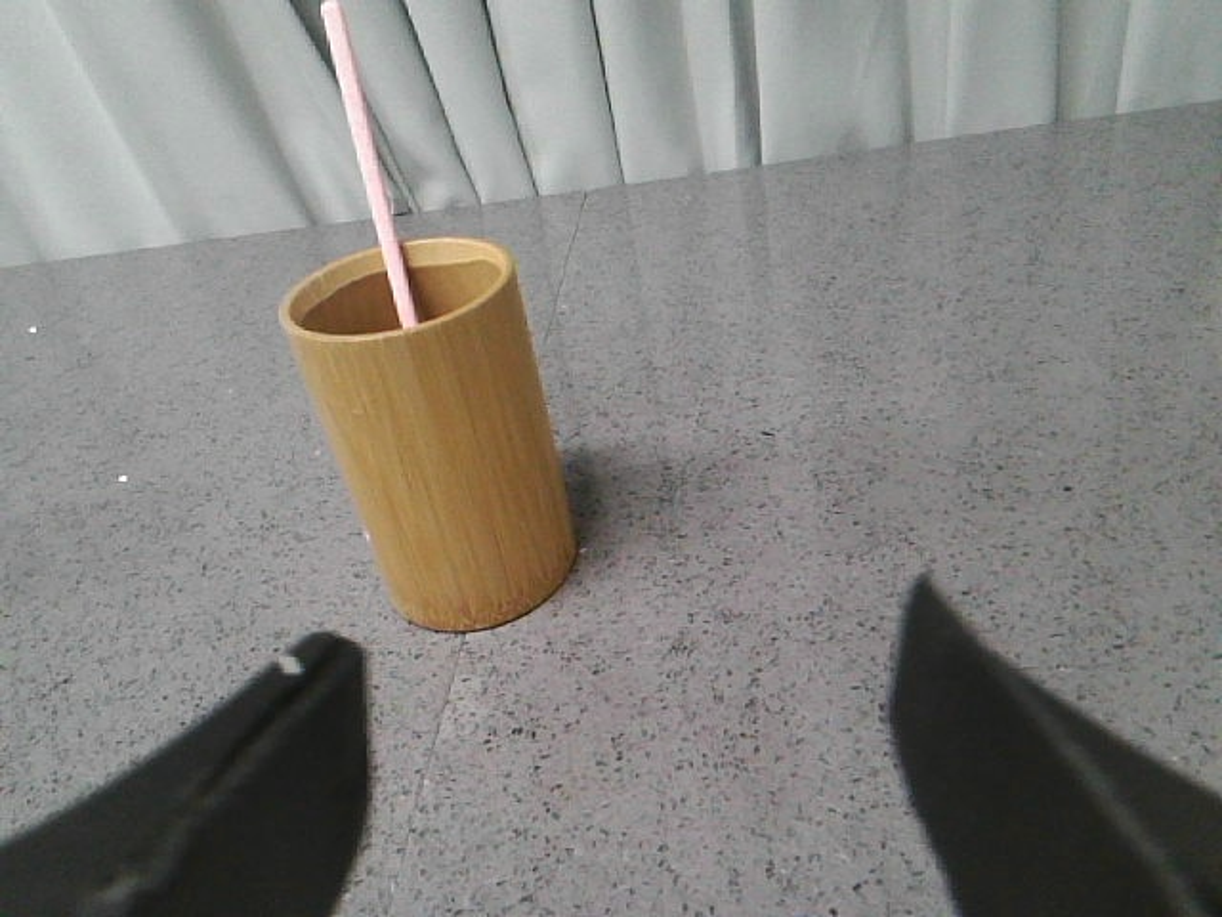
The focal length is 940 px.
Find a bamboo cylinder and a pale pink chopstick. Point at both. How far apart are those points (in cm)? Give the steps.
Bamboo cylinder: pixel (434, 430), depth ≈ 31.3 cm
Pale pink chopstick: pixel (367, 161), depth ≈ 33.5 cm
Difference across the image ≈ 9.9 cm
Depth difference = 33.5 - 31.3 = 2.2 cm
Straight-line distance = √(difference across the image² + depth difference²) = √(9.9² + 2.2²) = 10.1 cm
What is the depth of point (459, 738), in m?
0.325
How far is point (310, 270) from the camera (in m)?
0.711
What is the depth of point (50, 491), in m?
0.507
